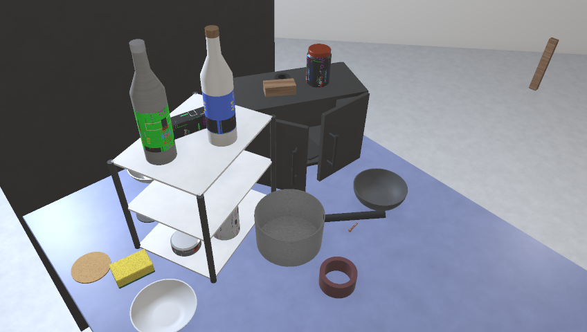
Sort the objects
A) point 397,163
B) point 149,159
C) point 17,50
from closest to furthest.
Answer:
point 149,159 → point 17,50 → point 397,163

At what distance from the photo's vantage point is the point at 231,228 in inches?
51.29

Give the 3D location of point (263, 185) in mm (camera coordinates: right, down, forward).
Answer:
(-102, 64, 1524)

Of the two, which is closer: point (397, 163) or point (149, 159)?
point (149, 159)

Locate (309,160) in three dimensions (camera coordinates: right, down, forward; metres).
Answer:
(0.058, -0.018, 1.605)

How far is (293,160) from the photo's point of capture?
135.6 cm

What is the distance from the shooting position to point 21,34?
1.258 meters

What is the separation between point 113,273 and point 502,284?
41.58 inches

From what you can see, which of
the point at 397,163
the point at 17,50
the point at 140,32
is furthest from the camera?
the point at 397,163

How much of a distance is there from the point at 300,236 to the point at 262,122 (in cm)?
36.5

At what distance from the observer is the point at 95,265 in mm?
1257

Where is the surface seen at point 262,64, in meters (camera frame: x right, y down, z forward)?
(-0.136, -0.438, 1.954)

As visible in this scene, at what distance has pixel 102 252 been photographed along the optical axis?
4.238 feet

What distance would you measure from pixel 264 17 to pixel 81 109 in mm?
789

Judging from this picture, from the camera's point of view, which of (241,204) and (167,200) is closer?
(167,200)

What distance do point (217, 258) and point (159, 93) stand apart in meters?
0.520

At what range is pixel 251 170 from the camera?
132.9 centimetres

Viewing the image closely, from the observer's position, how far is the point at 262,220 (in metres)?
1.365

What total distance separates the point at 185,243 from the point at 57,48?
697 mm

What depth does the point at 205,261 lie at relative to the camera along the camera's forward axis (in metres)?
1.274

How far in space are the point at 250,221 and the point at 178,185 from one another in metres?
0.392

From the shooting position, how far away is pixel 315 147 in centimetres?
164.9
